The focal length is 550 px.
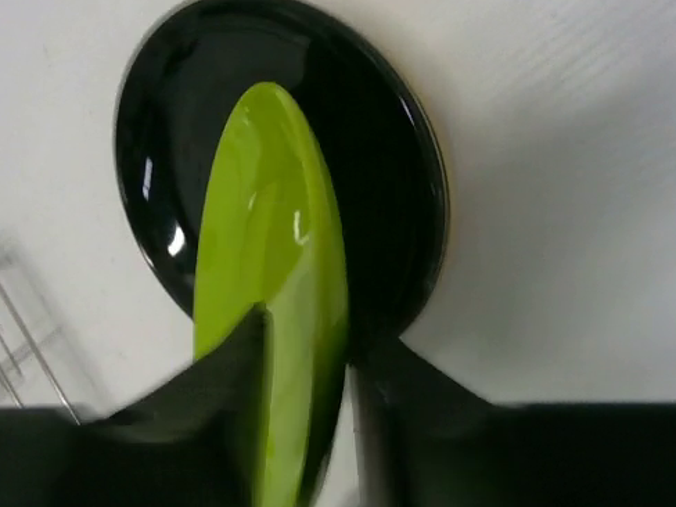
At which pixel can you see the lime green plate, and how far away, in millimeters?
(268, 198), 173 millimeters

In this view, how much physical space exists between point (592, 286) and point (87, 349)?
28.0 cm

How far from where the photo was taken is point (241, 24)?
0.189 meters

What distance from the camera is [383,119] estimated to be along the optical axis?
0.178 m

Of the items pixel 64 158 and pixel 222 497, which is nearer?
pixel 222 497

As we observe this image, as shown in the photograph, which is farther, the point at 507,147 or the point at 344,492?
the point at 344,492

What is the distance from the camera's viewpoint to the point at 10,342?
0.360 m

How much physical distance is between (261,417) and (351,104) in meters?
0.111

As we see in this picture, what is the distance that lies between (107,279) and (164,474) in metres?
0.279

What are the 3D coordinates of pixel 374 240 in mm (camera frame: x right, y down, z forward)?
(13, -5, 197)

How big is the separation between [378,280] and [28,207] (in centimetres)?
23.3

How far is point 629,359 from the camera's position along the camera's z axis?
7.36 inches

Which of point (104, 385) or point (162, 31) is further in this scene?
point (104, 385)

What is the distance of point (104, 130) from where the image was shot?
0.267 meters

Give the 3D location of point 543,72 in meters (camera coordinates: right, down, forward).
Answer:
(0.065, -0.057, 0.172)

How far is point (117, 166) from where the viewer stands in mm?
236

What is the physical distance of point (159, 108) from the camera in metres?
0.219

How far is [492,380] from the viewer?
212 millimetres
